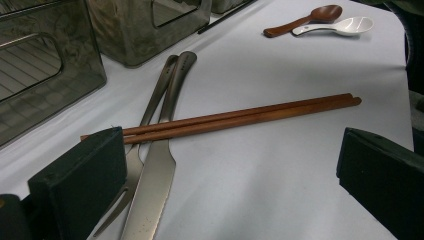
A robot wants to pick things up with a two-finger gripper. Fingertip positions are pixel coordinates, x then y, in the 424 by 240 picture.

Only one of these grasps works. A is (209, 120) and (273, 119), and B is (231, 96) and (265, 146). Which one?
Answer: B

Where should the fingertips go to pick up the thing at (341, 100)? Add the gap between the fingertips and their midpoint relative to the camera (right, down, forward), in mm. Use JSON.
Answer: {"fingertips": [[251, 103], [269, 132]], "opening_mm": 36, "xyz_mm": [43, -3, 194]}

